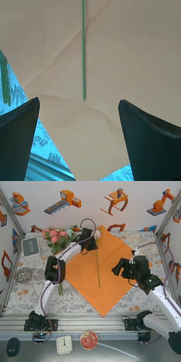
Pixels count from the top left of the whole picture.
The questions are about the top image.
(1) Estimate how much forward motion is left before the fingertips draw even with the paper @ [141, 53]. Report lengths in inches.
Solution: ~5.9 inches.
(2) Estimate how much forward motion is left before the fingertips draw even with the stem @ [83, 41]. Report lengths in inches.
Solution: ~8.5 inches.
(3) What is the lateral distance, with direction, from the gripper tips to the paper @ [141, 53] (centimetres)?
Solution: 11.3 centimetres to the right.
